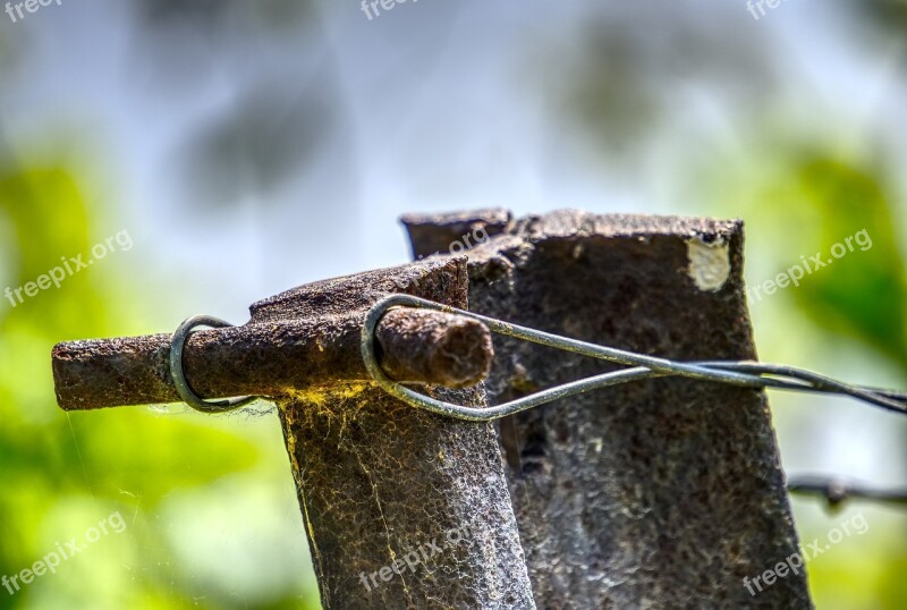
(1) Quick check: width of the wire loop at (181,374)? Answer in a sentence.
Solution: Side to side, the width of the wire loop at (181,374) is about 17 mm.
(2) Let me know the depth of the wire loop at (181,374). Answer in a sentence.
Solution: The camera sees the wire loop at (181,374) at a depth of 317 mm.
